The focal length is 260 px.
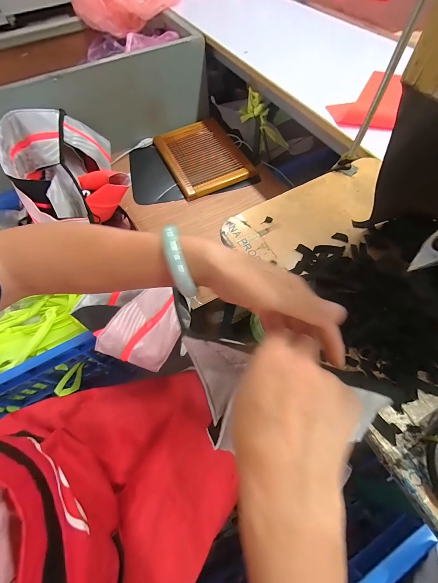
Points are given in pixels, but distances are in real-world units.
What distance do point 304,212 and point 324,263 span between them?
0.107 metres

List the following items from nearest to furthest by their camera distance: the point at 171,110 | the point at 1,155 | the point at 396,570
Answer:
the point at 396,570 < the point at 1,155 < the point at 171,110

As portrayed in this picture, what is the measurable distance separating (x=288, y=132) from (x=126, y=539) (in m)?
1.277

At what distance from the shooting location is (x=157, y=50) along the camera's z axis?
728 mm

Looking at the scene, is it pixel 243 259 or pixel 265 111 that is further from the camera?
pixel 265 111

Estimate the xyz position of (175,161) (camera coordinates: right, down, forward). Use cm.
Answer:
(-14.0, -41.4, 81.7)

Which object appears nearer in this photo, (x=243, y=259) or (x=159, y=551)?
(x=243, y=259)

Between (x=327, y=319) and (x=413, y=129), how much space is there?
0.693 feet

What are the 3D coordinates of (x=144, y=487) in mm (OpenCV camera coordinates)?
(-120, 317, 413)

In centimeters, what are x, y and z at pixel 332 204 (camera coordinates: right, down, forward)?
(19.0, -14.6, 43.0)

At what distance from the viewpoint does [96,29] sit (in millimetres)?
847

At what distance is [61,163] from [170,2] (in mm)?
752

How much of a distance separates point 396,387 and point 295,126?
1.065 meters

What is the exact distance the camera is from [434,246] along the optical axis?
0.631 ft

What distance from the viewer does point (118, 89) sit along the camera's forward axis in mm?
777

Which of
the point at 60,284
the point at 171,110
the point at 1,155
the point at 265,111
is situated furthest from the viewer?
the point at 171,110

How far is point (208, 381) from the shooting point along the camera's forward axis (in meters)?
0.333

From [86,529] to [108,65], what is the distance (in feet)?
3.245

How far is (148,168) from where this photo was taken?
0.845 metres

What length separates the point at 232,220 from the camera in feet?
1.383

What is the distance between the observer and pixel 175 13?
0.854m

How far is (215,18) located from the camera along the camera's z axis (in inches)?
36.03

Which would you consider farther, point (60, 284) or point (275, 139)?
point (275, 139)
